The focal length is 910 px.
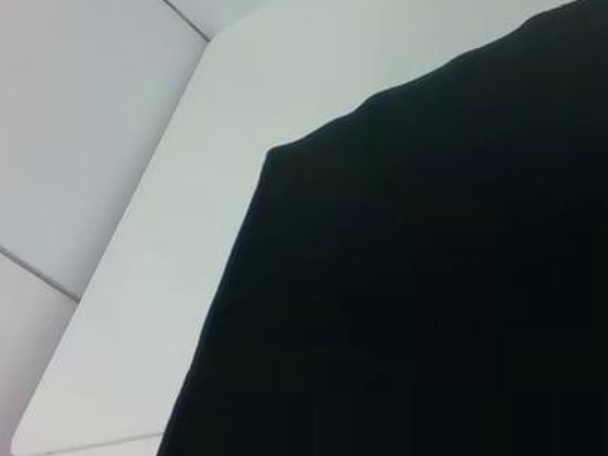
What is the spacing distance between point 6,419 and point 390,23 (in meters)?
0.521

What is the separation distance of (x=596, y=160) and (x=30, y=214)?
24.77 inches

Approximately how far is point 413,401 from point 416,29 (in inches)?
14.83

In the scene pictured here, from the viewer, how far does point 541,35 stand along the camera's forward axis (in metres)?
0.609

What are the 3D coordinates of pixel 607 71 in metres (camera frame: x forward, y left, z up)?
(0.537, -0.180, 0.093)

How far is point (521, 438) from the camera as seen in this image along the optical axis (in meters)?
0.437

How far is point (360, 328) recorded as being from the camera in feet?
1.879

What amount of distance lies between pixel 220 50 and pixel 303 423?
63.2 cm

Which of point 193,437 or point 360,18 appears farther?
point 360,18

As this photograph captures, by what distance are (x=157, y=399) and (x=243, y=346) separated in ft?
0.319

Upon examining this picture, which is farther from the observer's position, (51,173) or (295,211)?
(51,173)

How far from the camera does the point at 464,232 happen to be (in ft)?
1.801

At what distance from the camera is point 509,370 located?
0.464 m

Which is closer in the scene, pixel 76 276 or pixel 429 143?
pixel 429 143

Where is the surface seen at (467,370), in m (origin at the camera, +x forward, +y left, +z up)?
(0.487, -0.087, -0.076)

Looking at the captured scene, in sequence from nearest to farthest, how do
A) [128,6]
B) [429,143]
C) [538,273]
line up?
[538,273], [429,143], [128,6]

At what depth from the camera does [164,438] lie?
0.666 metres

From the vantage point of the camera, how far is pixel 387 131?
0.685 meters

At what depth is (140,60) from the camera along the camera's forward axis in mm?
1071

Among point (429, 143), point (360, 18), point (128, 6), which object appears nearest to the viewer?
point (429, 143)

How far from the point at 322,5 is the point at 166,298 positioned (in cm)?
35.9

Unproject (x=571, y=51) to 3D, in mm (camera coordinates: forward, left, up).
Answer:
(570, -169, 111)

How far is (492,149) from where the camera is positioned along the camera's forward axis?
57.3 cm
